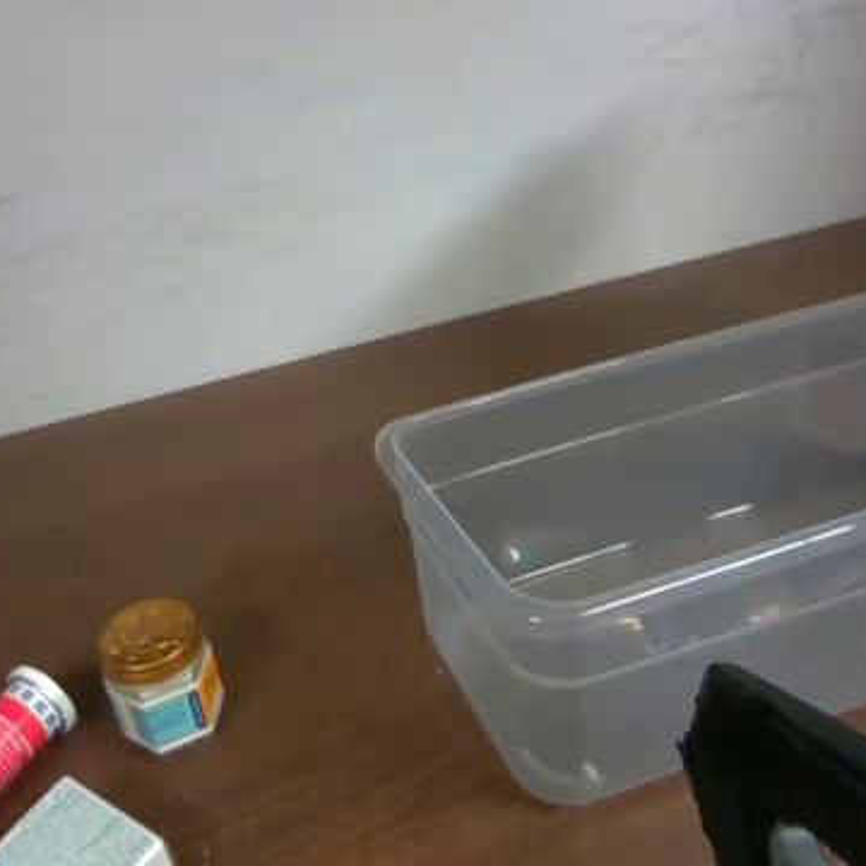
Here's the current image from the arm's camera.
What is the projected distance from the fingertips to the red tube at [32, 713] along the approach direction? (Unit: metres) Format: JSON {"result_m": 0.157}
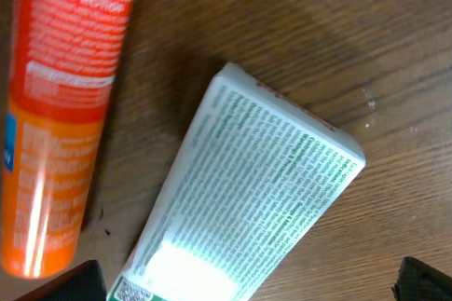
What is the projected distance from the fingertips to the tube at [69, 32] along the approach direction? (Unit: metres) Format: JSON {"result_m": 0.016}
